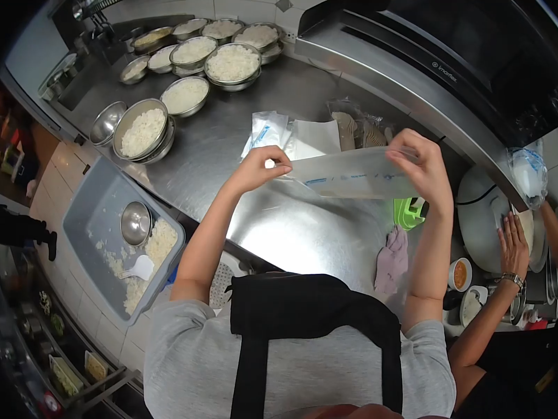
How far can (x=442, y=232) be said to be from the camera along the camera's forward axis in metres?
0.242

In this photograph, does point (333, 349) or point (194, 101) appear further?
point (194, 101)

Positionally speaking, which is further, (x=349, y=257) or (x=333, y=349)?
(x=349, y=257)

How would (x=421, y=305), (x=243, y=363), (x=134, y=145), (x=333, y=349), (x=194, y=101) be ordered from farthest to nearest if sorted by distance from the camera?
(x=194, y=101) > (x=134, y=145) > (x=421, y=305) > (x=333, y=349) > (x=243, y=363)

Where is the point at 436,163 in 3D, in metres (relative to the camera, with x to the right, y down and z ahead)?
(0.196, -0.061, 0.212)

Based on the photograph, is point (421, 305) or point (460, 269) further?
point (460, 269)

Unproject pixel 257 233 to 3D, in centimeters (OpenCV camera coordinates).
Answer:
(-5.3, 5.9, 52.8)

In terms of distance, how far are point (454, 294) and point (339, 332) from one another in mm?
539

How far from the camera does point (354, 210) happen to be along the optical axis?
0.550 meters

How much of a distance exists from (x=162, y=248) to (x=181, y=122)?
0.415 metres

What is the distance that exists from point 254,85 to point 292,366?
2.749ft

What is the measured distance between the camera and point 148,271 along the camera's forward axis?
624mm

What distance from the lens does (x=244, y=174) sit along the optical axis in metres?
0.358

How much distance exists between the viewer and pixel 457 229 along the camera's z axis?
53.1 centimetres

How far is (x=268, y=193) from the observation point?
21.87 inches

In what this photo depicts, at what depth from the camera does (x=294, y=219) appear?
1.749 feet

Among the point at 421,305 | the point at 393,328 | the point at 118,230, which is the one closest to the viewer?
the point at 393,328

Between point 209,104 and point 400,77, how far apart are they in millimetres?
564

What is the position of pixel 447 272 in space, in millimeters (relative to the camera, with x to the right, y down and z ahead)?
(279, 103, 265)

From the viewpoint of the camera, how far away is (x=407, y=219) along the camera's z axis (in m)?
0.501

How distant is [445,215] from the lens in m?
0.228

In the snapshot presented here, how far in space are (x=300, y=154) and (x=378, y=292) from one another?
42.0cm

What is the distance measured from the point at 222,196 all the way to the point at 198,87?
1.434 ft
